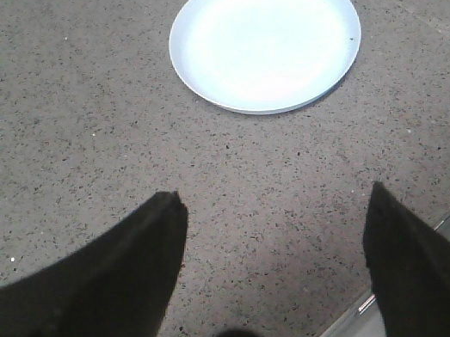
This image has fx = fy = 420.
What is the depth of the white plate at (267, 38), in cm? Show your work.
True size: about 18.2 cm
Edges: (169, 40), (360, 40)
Size in the image = 360 - 169 = 191 px
Depth = focal length * true size / size in the image = 420 * 18.2 / 191 = 40.0 cm
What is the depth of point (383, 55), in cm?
40.4
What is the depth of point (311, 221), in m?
0.323
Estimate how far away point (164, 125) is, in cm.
37.9
